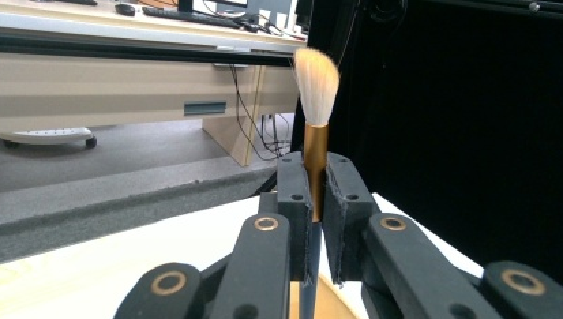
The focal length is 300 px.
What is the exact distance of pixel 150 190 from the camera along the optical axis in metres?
1.39

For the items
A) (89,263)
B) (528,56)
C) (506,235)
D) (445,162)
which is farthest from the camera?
(445,162)

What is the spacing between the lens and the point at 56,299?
0.29 metres

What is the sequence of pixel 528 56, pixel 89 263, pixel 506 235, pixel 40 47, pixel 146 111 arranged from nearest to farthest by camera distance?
pixel 89 263
pixel 40 47
pixel 528 56
pixel 506 235
pixel 146 111

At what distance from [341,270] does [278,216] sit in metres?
0.03

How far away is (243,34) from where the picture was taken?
137.2 centimetres

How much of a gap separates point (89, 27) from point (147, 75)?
26.3cm

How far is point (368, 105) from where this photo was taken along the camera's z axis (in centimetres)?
141.2

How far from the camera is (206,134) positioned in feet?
6.59

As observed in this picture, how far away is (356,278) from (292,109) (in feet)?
5.65

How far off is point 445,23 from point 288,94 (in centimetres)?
85.1

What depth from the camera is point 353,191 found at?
83mm

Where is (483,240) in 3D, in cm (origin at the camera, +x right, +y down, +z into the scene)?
(75.2, 30.3, 109.0)

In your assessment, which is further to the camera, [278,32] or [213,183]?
[278,32]

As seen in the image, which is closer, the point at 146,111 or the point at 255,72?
the point at 146,111

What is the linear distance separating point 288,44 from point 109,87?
2.753ft

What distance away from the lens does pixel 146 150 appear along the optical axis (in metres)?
1.70

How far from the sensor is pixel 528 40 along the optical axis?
886 millimetres

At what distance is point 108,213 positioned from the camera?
1.22m

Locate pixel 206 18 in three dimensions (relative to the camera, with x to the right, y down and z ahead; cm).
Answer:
(-37.2, -70.1, 146.7)

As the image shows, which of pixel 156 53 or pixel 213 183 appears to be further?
pixel 213 183

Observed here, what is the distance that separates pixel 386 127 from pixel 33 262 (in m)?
1.31

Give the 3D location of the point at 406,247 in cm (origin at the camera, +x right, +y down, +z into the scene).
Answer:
(2.7, 1.9, 6.3)
